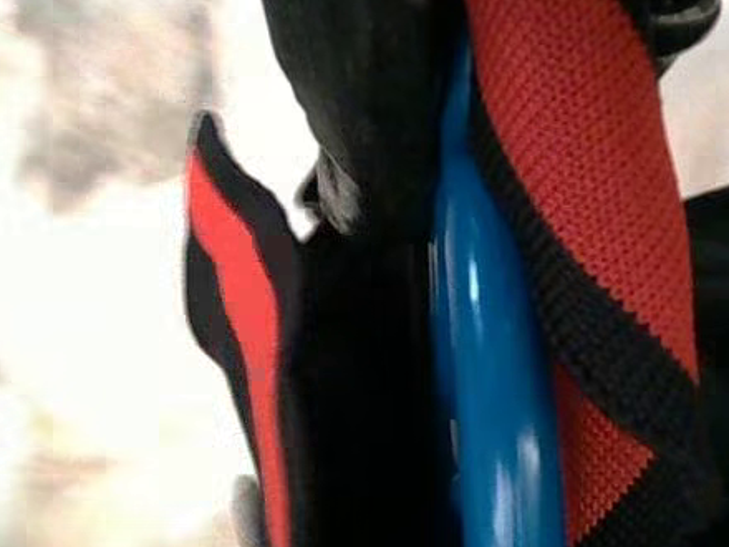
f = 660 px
Camera distance of the red strap @ <565, 113> in centimeters? 5.3
